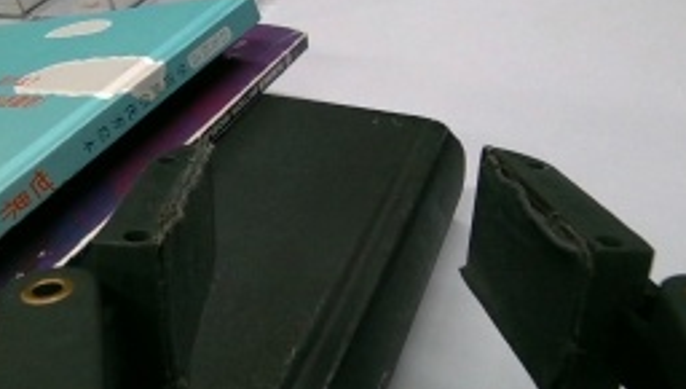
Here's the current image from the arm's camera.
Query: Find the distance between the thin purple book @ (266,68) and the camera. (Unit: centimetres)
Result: 19.9
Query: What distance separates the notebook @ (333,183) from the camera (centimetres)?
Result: 16.3
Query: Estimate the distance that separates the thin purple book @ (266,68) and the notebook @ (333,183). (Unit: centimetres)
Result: 5.9
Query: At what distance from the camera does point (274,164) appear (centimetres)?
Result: 17.2
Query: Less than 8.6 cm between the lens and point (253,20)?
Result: No.
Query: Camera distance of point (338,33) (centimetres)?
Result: 30.7
